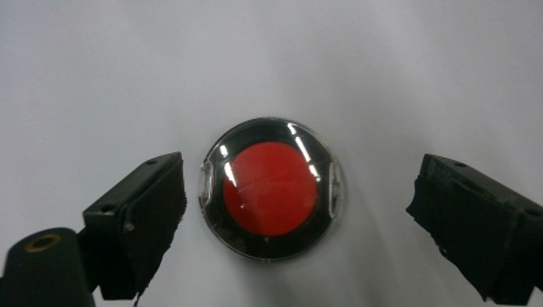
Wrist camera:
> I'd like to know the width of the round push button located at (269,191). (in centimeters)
I'd estimate 5.8 centimeters.
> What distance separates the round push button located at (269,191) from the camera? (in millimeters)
119 millimeters, roughly.
